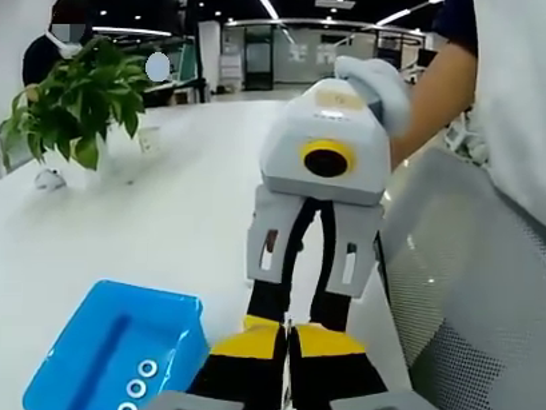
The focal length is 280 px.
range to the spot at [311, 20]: 499.4 cm
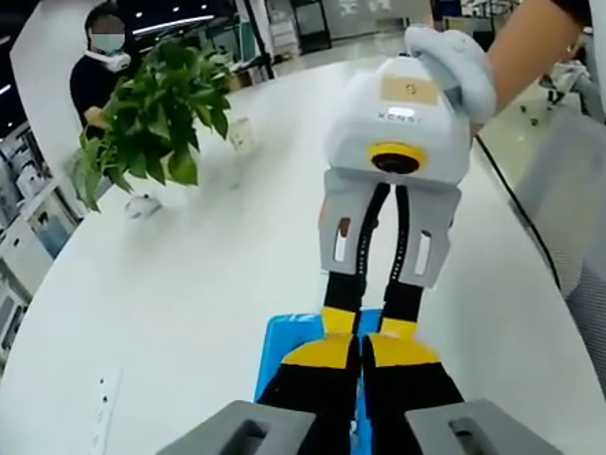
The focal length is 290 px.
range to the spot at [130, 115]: 44.2 cm
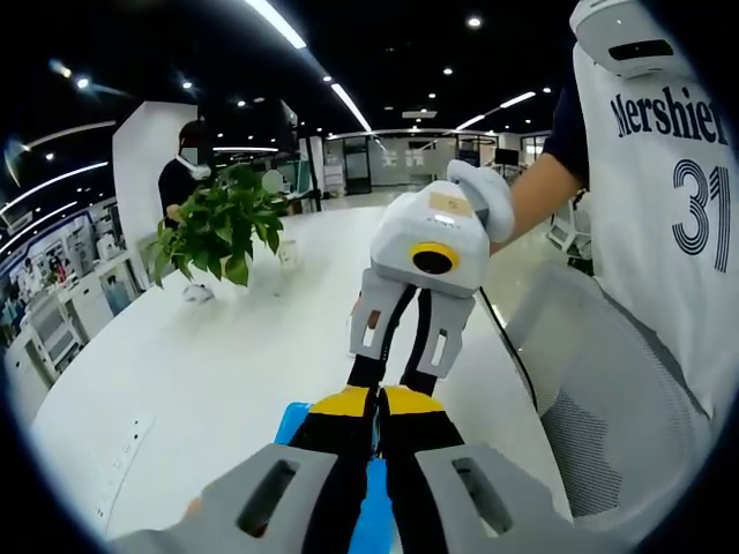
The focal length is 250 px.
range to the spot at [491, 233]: 14.5 cm
